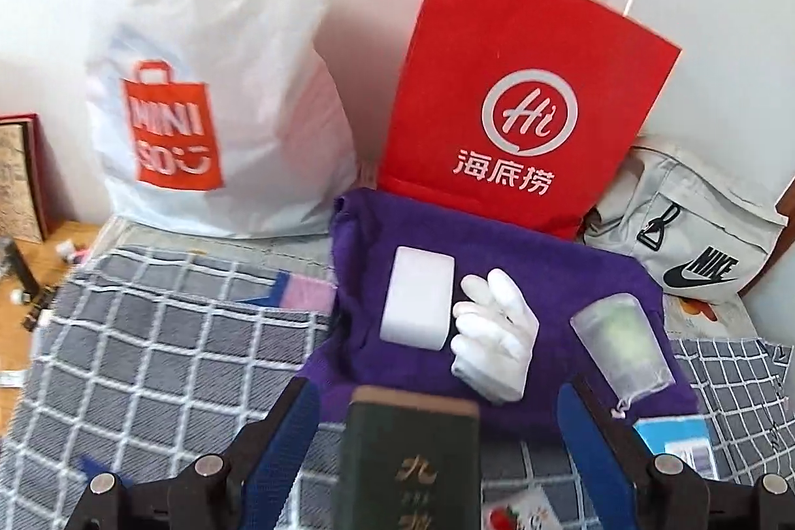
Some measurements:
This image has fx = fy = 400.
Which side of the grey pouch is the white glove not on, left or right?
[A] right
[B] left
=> A
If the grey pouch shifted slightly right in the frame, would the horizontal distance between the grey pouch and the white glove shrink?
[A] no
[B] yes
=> A
